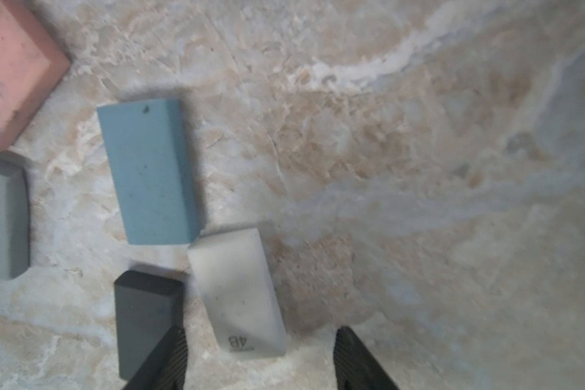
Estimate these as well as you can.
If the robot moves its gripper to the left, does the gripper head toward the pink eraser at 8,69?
Yes.

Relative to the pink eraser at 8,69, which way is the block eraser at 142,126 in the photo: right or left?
Right.

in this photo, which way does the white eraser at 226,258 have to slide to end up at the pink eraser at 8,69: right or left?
Left.

